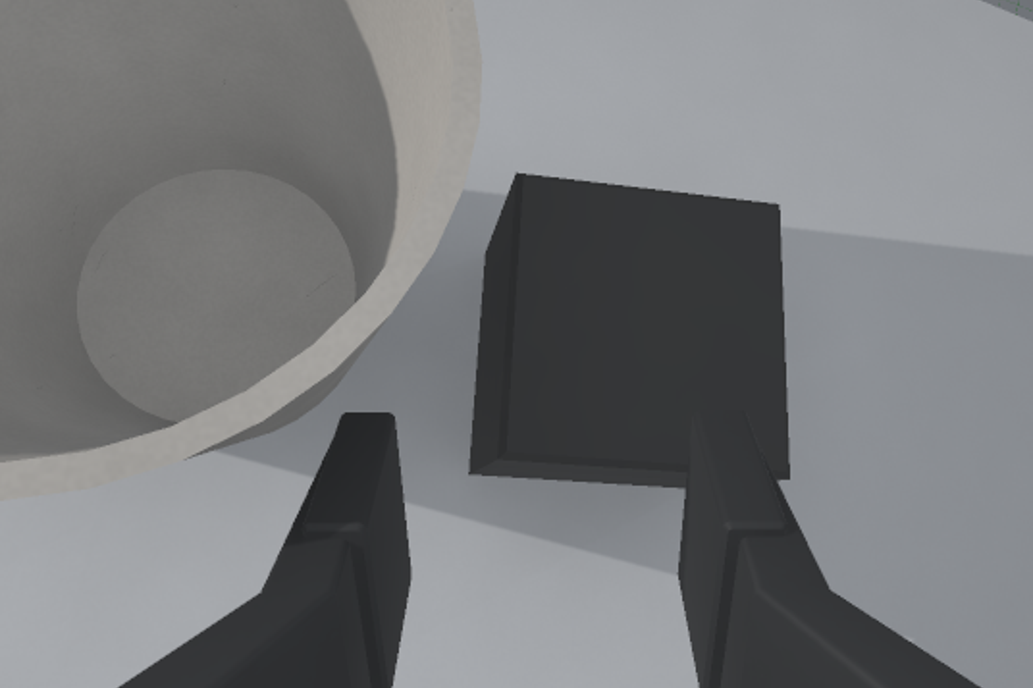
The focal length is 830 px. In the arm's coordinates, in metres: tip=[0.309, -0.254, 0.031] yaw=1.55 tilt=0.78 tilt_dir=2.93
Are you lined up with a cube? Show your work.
Cube: at (625, 332)
Going straight down, the gripper lands at: (482, 505)
Error right in the picture ≈ 0.016 m
Error up in the picture ≈ 0.025 m
Picture right, in the arm's axes = (cos(yaw), sin(yaw)) = (cos(1.55), sin(1.55)) = (0.021, 1.000)
Picture up, in the arm's axes = (-sin(yaw), cos(yaw)) = (-1.000, 0.021)
Move = error right * picture right + error up * picture up = 0.016 * (0.021, 1.000) + 0.025 * (-1.000, 0.021) = (-0.025, 0.017) m
Target = tip + move = (0.309, -0.254) + (-0.025, 0.017) = (0.284, -0.237) m
Length of the move = sqrt((-0.025)^2 + 0.017^2) = 0.030 m
Lined up (within 0.02 m)? 0.030 >= 0.02, so no
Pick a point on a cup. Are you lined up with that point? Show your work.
Cup: at (168, 126)
Going straight down, the gripper lands at: (482, 505)
Error right in the picture ≈ -0.060 m
Error up in the picture ≈ 0.066 m
Picture right, in the arm's axes = (cos(yaw), sin(yaw)) = (cos(1.55), sin(1.55)) = (0.021, 1.000)
Picture up, in the arm's axes = (-sin(yaw), cos(yaw)) = (-1.000, 0.021)
Move = error right * picture right + error up * picture up = -0.060 * (0.021, 1.000) + 0.066 * (-1.000, 0.021) = (-0.067, -0.059) m
Target = tip + move = (0.309, -0.254) + (-0.067, -0.059) = (0.242, -0.313) m
Length of the move = sqrt((-0.067)^2 + (-0.059)^2) = 0.089 m
Lined up (within 0.02 m)? 0.089 >= 0.02, so no
